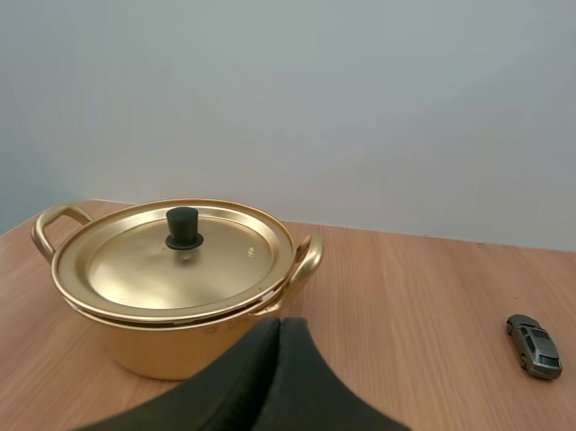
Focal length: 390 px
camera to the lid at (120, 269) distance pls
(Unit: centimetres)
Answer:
26 cm
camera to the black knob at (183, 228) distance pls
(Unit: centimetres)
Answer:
27 cm
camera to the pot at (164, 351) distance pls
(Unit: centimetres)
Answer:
24 cm
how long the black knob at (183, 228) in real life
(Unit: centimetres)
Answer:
3 cm
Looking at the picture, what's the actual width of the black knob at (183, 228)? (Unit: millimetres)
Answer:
20 mm
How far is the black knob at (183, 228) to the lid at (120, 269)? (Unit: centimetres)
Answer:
5 cm
